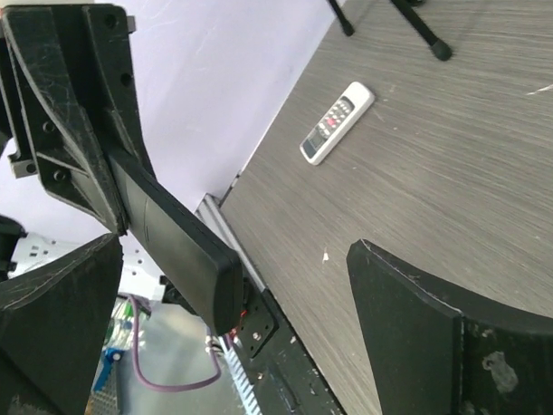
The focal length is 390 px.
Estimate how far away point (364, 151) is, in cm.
53.1
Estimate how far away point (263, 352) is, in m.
0.545
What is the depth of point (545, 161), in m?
0.344
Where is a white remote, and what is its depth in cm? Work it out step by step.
Location: (356, 100)
Endpoints: (305, 158), (366, 88)
Apparent span = √((366 - 305)² + (158 - 88)²) = 93 px
Physical span ≈ 13.2 cm
Distance = focal length · physical span / apparent span = 390 · 13.2 / 93 = 55.4 cm
